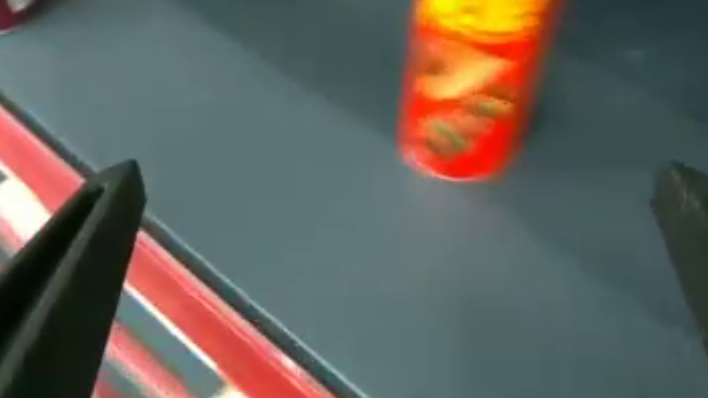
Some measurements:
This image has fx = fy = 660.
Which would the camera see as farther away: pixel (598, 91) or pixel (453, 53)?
pixel (598, 91)
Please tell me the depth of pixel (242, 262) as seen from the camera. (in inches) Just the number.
13.4
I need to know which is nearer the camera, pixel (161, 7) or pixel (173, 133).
pixel (173, 133)
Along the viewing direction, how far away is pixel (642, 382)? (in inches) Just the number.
12.2
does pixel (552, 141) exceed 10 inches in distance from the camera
Yes.
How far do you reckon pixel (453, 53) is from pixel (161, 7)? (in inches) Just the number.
10.1
